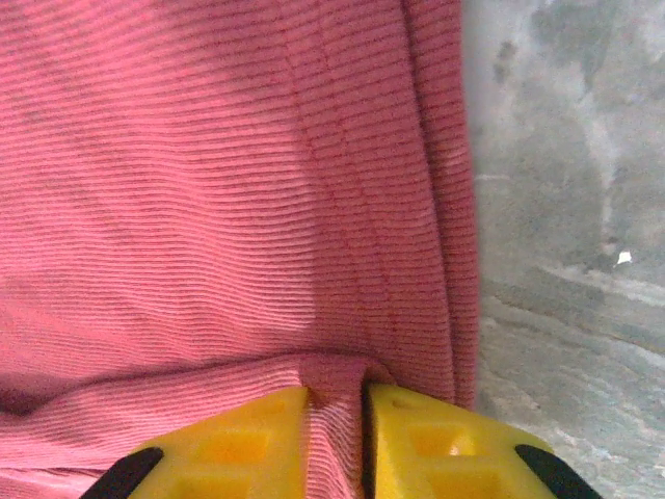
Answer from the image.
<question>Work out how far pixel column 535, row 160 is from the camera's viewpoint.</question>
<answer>The depth is 6.3 cm.</answer>
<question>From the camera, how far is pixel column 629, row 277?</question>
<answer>Looks like 6.7 cm.</answer>
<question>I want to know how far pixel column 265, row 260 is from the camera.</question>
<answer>Around 8.5 cm.</answer>
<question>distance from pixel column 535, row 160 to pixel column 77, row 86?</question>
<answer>~9.0 cm</answer>
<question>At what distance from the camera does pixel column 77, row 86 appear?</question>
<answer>That's 8.4 cm.</answer>
